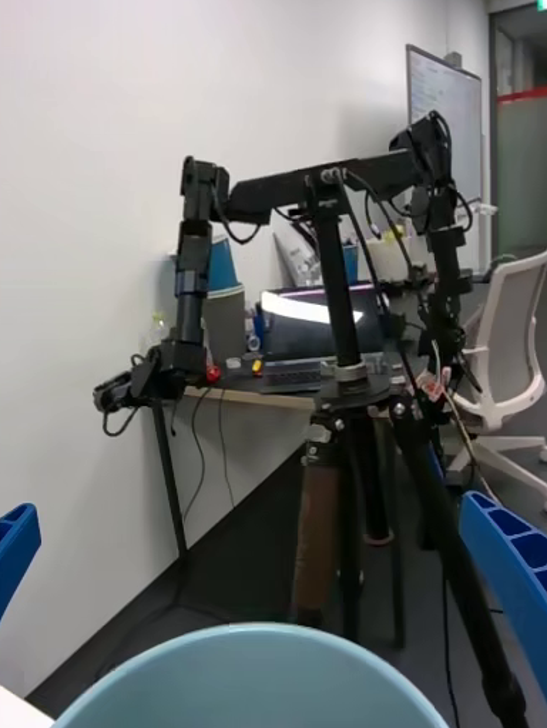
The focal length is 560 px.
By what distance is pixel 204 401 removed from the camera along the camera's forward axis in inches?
78.65

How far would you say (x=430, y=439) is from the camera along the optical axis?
746 millimetres

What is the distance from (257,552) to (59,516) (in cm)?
75.0

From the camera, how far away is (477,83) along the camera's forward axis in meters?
4.026

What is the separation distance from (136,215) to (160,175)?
0.178 m

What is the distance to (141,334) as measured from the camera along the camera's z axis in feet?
5.593

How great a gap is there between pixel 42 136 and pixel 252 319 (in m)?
0.917

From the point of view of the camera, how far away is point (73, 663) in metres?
1.537

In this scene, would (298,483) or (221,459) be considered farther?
(298,483)

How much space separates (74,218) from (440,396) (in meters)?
1.173

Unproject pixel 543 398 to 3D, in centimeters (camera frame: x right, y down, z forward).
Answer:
(145.2, 18.4, 307.5)

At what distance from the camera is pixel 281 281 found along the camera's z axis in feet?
8.041

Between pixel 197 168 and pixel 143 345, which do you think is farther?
pixel 143 345

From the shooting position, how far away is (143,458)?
174.3 cm

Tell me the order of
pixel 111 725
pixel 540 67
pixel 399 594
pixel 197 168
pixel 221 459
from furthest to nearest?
pixel 540 67
pixel 221 459
pixel 399 594
pixel 197 168
pixel 111 725

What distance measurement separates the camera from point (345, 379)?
2.389 ft

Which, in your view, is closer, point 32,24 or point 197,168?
point 197,168

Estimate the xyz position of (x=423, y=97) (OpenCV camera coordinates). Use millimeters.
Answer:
(831, -1477, 3102)

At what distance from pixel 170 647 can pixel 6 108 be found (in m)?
1.382

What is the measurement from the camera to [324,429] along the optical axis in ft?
2.312

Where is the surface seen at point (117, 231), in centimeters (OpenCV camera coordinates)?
(-45.1, -38.3, 159.4)

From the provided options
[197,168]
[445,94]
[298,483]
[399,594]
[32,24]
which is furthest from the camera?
[445,94]

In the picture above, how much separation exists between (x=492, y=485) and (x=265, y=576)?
3.433 ft
